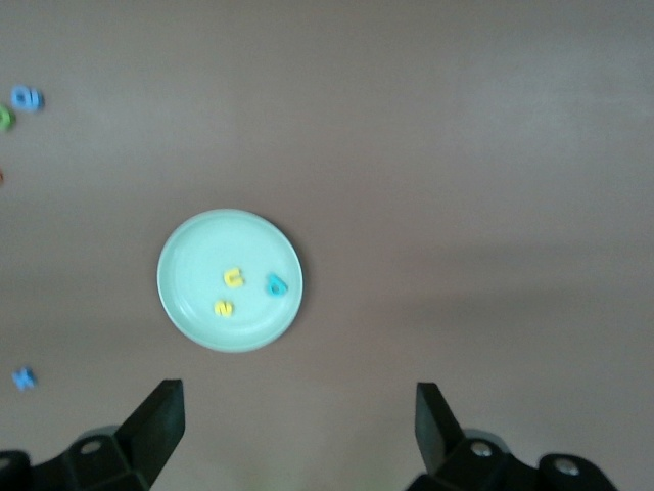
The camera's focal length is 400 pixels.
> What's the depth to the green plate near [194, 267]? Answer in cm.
56 cm, roughly.
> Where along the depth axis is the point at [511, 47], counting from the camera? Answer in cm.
Somewhere near 52 cm.
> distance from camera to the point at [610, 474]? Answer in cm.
The camera is 64 cm from the point at [610, 474].
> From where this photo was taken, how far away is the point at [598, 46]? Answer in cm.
52 cm.
